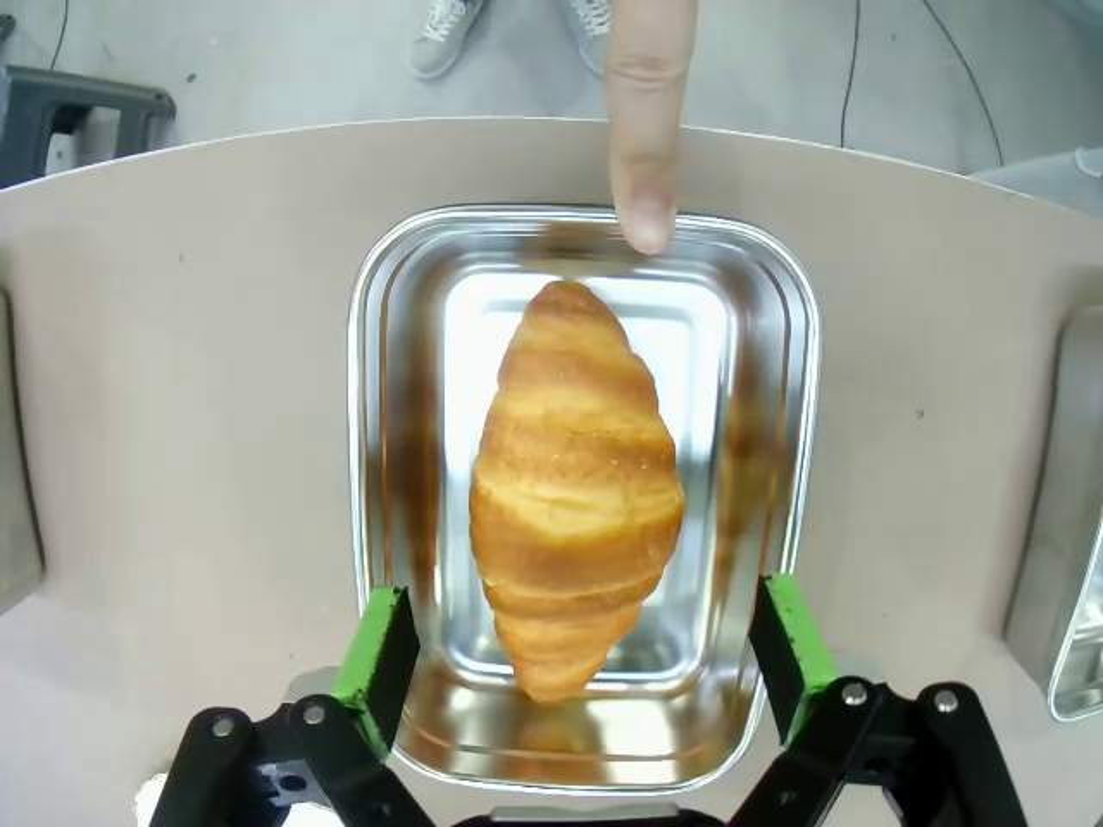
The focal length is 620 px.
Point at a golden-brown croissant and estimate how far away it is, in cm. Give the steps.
Location: (573, 485)
Endpoints: (471, 493), (683, 493)
Apparent size = 683 - 471 = 212 px
Actual size ~ 6.6 cm
Distance from the camera = focal length * actual size / apparent size = 620 * 6.6 / 212 = 19.3 cm
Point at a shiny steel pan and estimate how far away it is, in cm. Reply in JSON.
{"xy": [400, 329], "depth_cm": 18.4}
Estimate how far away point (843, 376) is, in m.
0.212
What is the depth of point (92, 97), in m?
0.857
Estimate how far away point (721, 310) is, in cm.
20.4
